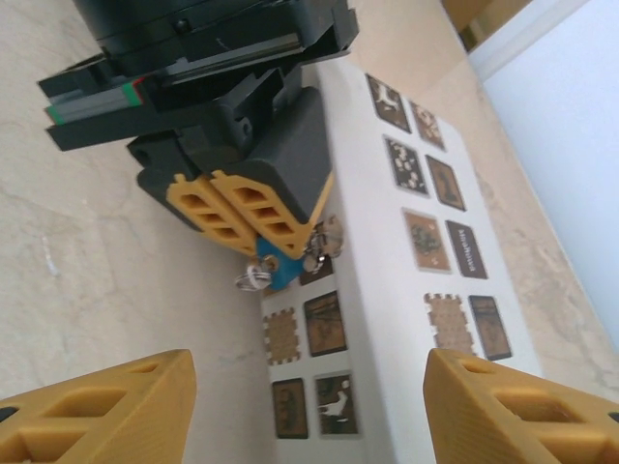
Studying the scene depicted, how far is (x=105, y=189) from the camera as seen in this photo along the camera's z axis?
0.769ft

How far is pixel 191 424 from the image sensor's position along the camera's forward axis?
21.1cm

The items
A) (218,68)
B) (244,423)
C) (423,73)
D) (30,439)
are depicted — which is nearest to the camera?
(30,439)

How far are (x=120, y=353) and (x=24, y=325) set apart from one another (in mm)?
47

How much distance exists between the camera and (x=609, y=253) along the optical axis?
57.4 cm

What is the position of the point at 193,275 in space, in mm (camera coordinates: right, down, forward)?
(-72, 30, 243)

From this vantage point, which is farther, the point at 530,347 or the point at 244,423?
the point at 530,347

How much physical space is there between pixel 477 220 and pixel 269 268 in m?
0.186

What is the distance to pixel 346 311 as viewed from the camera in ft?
0.587

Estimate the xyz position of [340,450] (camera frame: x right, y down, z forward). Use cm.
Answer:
(1.5, 10.1, 17.2)

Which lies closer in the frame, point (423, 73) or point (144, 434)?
point (144, 434)

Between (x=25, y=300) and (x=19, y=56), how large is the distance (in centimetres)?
15.6

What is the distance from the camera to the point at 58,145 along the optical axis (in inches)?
4.97

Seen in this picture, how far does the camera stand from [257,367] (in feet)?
0.797

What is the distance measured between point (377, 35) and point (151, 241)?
414mm

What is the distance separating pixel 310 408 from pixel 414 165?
165 millimetres

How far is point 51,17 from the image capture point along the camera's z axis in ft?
0.849

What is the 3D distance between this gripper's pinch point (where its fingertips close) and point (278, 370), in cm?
13.5

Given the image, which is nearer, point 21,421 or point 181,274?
point 21,421

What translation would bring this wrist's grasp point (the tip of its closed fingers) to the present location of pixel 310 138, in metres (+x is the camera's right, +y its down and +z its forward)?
(0.001, -0.066, 0.042)

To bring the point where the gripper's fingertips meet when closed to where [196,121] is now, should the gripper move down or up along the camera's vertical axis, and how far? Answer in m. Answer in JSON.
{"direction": "up", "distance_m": 0.064}

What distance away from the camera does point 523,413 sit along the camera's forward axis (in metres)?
0.074

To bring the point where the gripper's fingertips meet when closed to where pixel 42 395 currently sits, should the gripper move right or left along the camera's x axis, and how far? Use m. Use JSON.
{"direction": "left", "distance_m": 0.049}

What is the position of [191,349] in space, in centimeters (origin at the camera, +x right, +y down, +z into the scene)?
(-6.9, 7.1, 22.6)

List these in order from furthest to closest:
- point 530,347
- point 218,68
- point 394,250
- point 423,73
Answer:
point 423,73, point 530,347, point 394,250, point 218,68

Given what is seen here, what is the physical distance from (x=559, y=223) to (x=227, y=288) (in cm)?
60.2

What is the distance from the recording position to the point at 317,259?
0.186 meters
